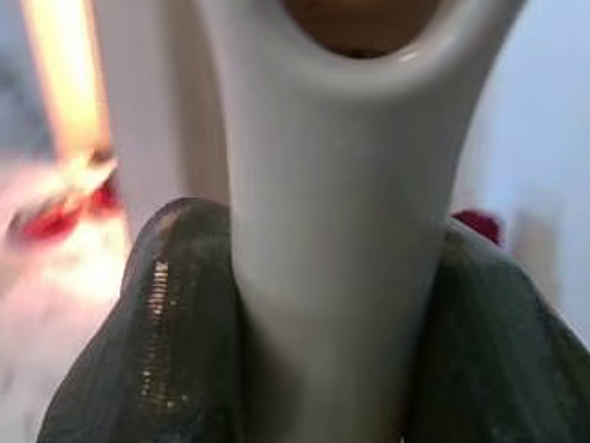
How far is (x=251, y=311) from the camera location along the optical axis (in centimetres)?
7.4

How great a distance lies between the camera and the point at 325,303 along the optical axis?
70 mm

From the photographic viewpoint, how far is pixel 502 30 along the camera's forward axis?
6.3 cm

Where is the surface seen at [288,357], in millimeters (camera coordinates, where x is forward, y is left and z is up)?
(75, 1, -13)

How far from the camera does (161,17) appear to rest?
882 millimetres

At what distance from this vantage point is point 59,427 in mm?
67

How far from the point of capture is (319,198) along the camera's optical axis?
63 mm

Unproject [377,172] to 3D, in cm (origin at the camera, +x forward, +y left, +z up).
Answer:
(6.2, -0.7, 0.4)

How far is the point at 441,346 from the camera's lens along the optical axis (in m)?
0.07

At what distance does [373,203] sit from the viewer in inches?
2.50

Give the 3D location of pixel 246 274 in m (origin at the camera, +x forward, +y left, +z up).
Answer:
(0.073, 0.005, -0.005)

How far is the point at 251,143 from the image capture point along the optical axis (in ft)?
0.21
